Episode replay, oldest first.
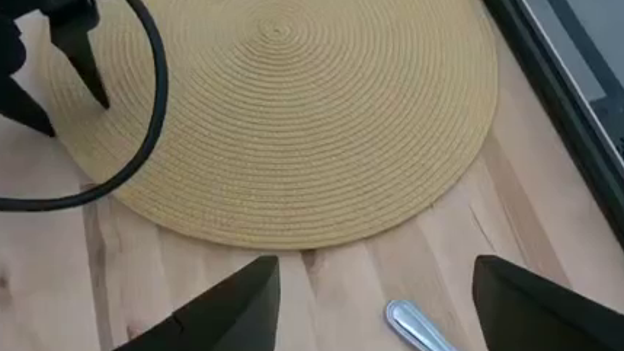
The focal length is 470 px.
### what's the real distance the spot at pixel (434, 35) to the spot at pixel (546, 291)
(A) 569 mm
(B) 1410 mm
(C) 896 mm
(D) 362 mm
(D)

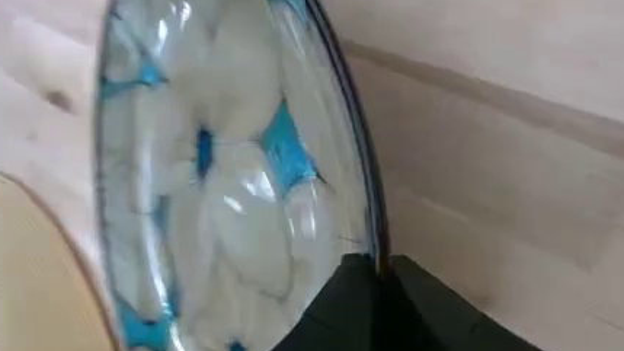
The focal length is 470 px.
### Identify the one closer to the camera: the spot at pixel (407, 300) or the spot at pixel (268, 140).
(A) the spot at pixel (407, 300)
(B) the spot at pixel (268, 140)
(A)

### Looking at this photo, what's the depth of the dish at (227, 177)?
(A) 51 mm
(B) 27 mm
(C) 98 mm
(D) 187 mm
(D)

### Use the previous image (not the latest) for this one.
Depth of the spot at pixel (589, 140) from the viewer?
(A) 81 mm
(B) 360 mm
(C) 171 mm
(B)

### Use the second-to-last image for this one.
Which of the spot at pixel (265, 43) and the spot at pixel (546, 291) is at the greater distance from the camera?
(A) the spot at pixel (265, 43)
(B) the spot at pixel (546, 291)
(A)

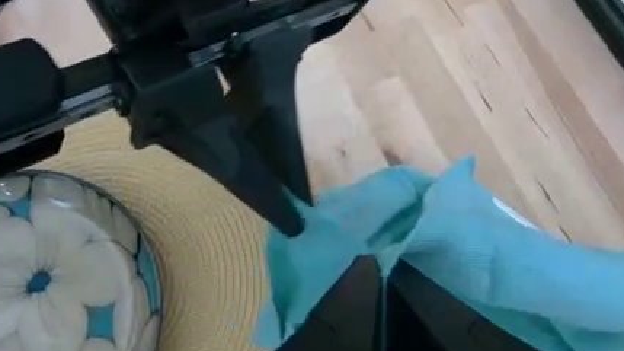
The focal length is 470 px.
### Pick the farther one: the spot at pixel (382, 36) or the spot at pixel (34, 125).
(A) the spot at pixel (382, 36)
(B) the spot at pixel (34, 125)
(A)

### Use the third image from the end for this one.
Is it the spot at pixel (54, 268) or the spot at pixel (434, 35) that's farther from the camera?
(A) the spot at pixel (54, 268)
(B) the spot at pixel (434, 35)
(B)

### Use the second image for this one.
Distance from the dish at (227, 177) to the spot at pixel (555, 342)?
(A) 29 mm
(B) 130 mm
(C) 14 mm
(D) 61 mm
(B)

